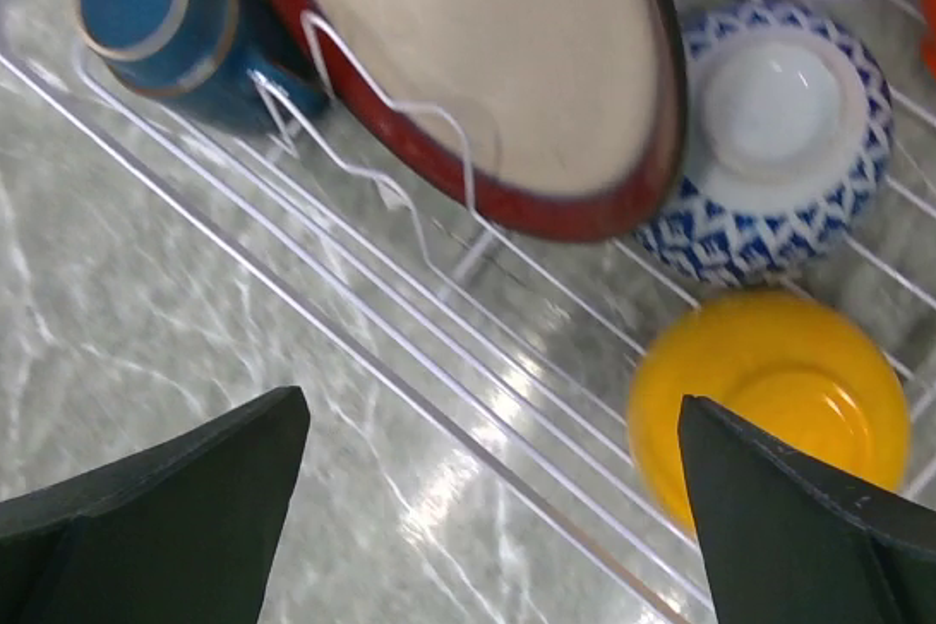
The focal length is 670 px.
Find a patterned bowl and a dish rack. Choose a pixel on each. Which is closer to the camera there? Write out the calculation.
Patterned bowl: pixel (791, 103), depth ≈ 23.2 cm
Dish rack: pixel (590, 496), depth ≈ 32.5 cm
Depths: 23.2 < 32.5
Closer: patterned bowl
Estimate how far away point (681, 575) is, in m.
0.317
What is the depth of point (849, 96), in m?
0.235
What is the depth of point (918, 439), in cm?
29.8
